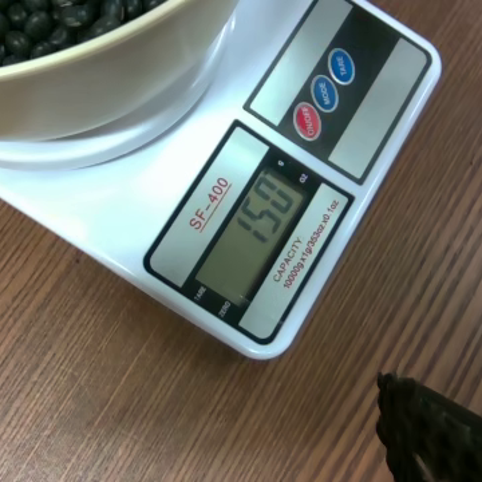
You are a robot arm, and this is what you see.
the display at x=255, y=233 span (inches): 2.0
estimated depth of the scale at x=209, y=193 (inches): 6.4
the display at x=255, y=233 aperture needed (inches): 0.8
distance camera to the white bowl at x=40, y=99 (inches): 3.8
